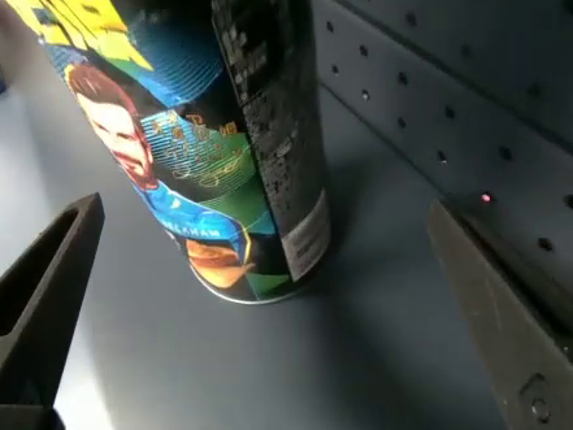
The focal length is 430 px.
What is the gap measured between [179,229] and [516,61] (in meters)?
0.11

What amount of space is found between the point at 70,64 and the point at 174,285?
4.68 inches

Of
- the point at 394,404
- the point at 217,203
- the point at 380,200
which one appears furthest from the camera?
the point at 380,200

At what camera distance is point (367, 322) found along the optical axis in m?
0.17

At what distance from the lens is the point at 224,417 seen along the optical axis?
0.16 m

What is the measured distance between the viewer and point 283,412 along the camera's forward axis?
0.508 feet

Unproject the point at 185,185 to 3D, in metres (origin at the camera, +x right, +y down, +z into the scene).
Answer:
(-0.028, -0.008, 0.114)

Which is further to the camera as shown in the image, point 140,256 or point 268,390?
point 140,256

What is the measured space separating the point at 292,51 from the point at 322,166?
0.05 meters

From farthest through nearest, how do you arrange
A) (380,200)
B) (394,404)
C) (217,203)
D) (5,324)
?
1. (380,200)
2. (394,404)
3. (217,203)
4. (5,324)

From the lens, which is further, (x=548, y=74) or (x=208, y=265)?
(x=208, y=265)

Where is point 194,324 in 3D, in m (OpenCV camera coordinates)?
(-0.040, 0.047, 0.179)

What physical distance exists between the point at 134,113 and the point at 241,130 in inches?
0.99

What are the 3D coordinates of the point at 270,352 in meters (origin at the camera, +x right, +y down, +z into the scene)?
(-0.007, 0.054, 0.167)

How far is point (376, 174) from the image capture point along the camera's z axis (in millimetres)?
205

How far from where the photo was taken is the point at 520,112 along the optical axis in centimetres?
13.5

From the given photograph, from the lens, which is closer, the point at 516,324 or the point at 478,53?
the point at 516,324

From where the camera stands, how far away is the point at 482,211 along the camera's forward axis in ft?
0.58

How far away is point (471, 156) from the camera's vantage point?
0.17 metres

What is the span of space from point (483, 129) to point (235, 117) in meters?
0.09

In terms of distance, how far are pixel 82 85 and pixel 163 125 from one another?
0.070 ft

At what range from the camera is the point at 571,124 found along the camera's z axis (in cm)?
12.3

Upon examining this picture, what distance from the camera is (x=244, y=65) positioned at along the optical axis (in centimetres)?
9.0
